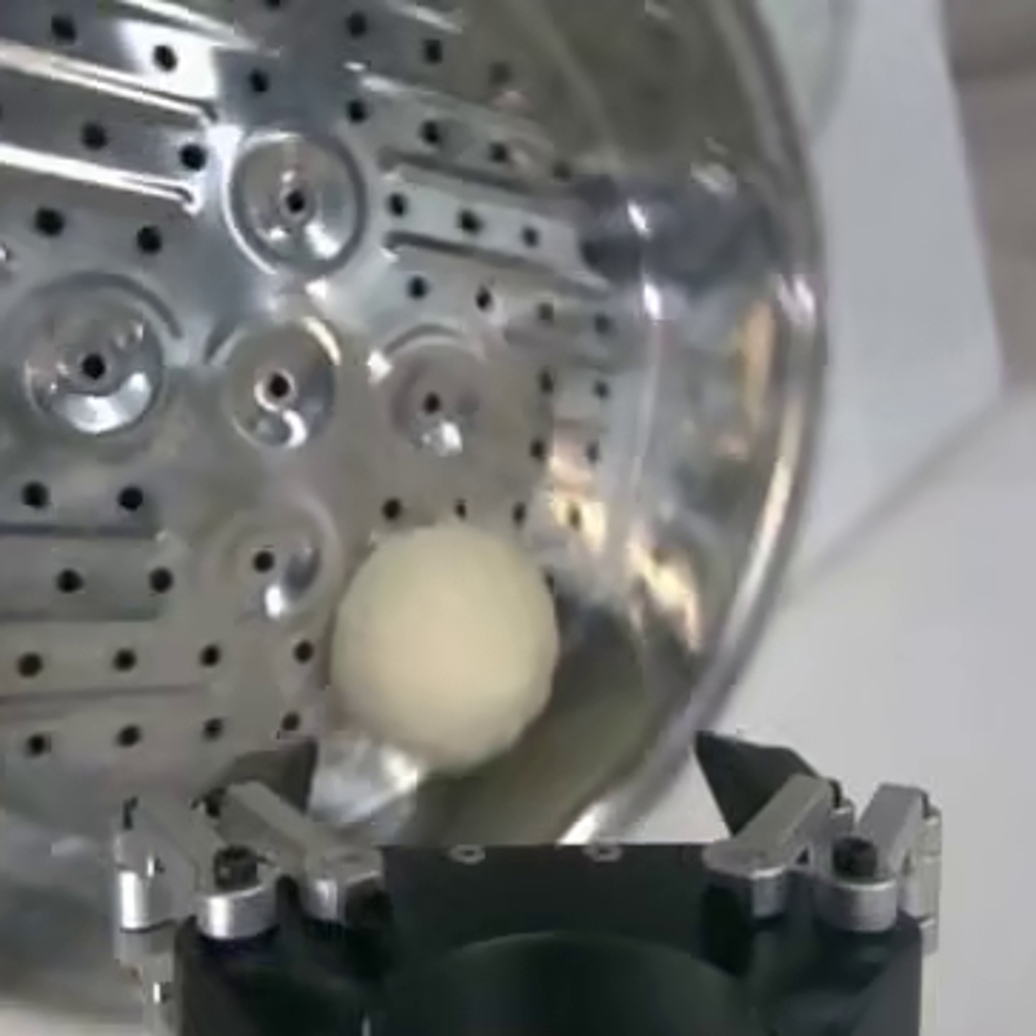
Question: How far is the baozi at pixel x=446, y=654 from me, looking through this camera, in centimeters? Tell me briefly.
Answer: Relative to the camera, the baozi at pixel x=446, y=654 sits at a depth of 28.4 cm.

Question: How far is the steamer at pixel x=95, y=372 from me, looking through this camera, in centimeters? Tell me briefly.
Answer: Relative to the camera, the steamer at pixel x=95, y=372 sits at a depth of 24.7 cm.

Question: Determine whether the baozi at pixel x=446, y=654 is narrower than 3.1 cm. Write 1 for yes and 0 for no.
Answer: 0

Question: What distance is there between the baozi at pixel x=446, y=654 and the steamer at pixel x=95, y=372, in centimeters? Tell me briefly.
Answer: From the baozi at pixel x=446, y=654 to the steamer at pixel x=95, y=372 it is 12.6 cm.

